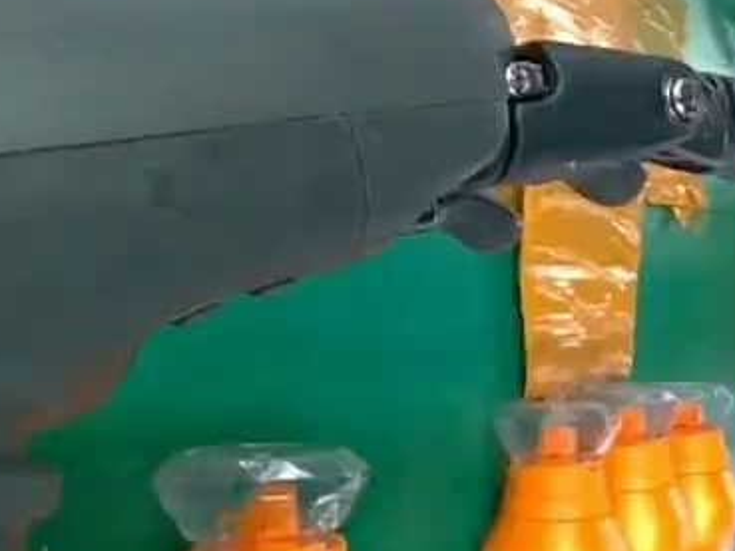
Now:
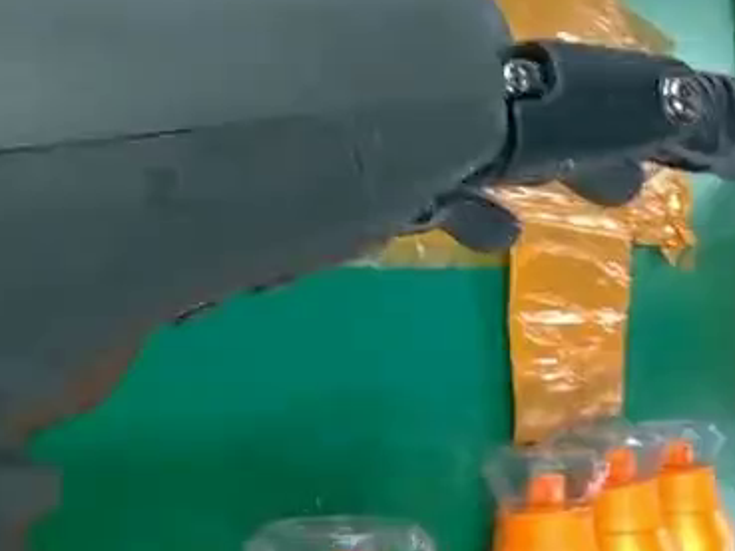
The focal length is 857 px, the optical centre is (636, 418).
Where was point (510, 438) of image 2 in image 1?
[522, 393]
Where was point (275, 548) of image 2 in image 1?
moved
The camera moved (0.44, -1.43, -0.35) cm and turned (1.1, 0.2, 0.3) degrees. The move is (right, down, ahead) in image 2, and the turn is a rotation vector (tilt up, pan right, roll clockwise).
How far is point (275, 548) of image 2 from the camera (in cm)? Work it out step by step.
Same point in image 1: it moved, so can't triangulate
Depth by eye ≈ 30.3 cm
